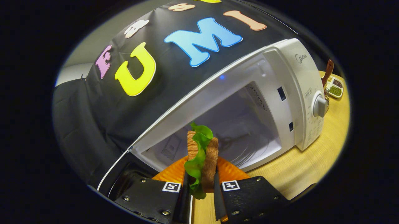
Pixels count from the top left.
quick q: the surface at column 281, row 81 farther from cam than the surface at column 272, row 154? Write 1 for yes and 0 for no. 0
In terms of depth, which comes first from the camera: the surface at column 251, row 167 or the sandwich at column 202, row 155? The sandwich at column 202, row 155
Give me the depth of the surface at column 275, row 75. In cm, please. 9 centimeters
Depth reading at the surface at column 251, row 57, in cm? 8 centimeters
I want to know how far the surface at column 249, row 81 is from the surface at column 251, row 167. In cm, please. 20 centimeters
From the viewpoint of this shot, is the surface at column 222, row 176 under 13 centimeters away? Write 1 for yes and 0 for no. 1
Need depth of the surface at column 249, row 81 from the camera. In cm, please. 10 centimeters
